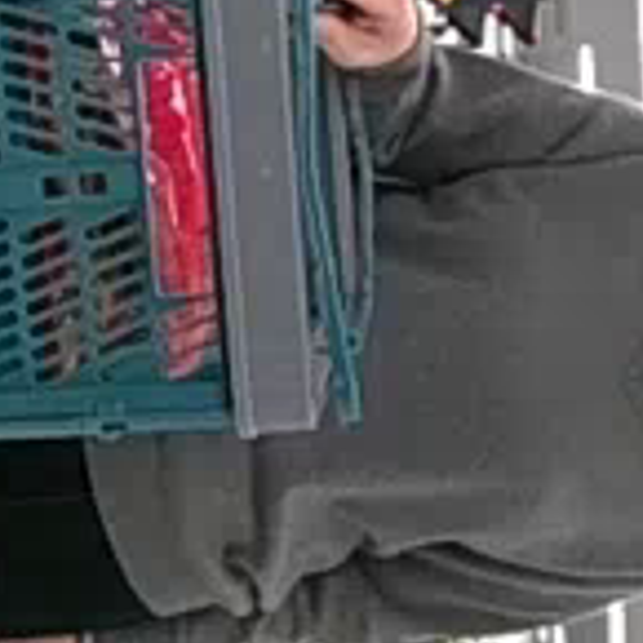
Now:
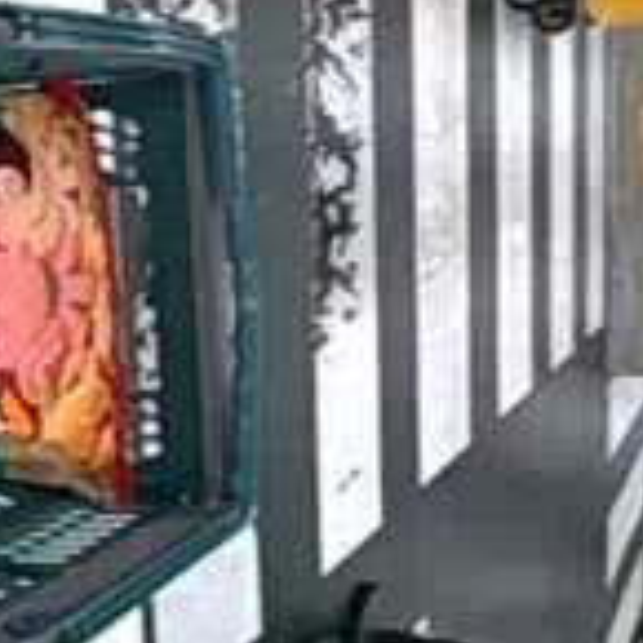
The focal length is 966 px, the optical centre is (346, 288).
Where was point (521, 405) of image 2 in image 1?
hidden
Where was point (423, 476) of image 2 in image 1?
hidden
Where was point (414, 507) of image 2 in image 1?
hidden
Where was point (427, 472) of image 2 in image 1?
hidden
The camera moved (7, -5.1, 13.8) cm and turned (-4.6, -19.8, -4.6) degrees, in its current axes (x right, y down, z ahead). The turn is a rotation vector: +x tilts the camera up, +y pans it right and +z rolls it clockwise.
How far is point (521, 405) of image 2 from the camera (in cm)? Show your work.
In image 1: hidden, so can't triangulate
Depth by eye ≈ 439.1 cm
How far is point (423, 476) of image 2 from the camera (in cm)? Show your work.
In image 1: hidden, so can't triangulate
Depth by eye ≈ 325.0 cm
